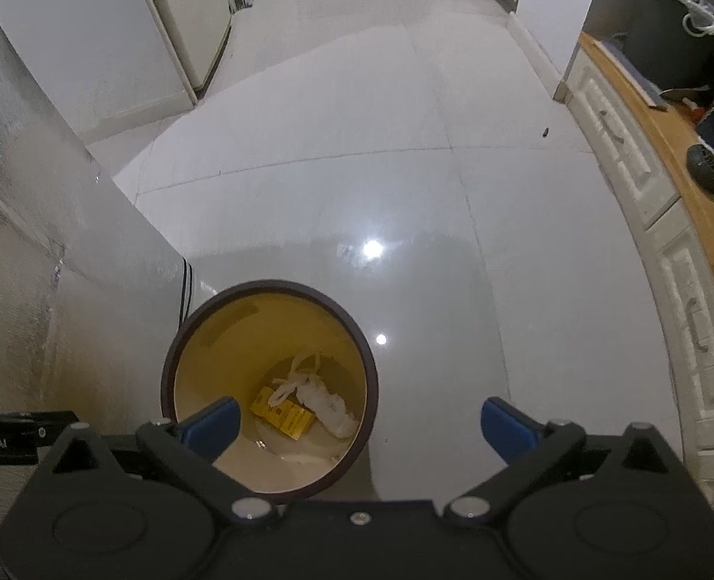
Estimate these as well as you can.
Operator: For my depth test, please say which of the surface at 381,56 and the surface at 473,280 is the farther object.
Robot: The surface at 381,56.
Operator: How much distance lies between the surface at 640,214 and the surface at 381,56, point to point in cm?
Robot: About 83.9cm.
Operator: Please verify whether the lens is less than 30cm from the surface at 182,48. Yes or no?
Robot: No.
